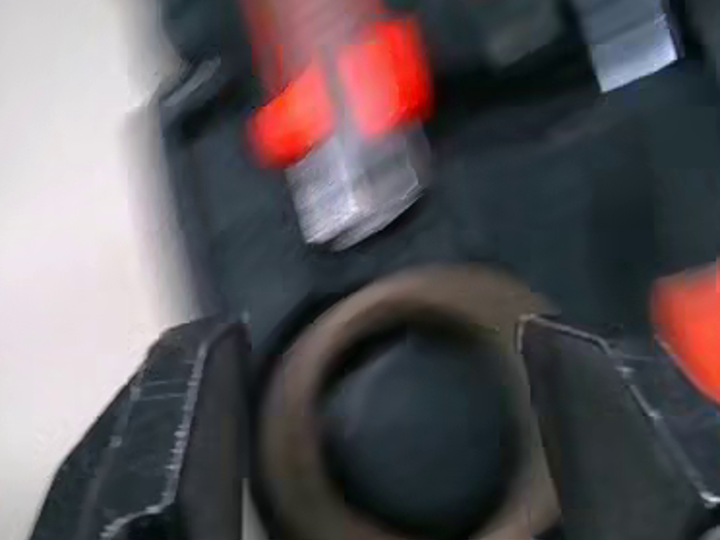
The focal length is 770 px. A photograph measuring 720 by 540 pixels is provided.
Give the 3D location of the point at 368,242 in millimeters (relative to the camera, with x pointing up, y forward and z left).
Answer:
(5, 147, -2)

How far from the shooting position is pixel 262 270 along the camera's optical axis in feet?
0.465

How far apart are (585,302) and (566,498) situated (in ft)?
0.154

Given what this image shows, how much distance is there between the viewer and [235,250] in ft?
0.470

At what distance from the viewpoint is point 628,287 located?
0.141 meters

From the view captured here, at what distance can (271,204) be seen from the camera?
0.148 metres

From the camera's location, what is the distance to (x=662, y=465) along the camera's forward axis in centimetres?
7.0

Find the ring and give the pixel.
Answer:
[405,422]

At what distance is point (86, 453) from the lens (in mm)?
69

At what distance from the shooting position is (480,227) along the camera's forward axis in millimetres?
145

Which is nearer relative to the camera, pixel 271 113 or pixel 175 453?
pixel 175 453

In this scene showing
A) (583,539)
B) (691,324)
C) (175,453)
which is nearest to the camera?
(175,453)

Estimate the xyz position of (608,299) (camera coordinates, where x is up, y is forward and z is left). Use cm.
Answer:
(-0.5, 14.0, -4.5)

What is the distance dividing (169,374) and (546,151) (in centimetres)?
9.8

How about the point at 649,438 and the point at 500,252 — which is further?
the point at 500,252

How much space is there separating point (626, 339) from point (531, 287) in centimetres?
5.6

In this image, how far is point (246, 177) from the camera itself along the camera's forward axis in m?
0.150

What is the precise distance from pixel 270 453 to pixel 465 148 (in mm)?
71
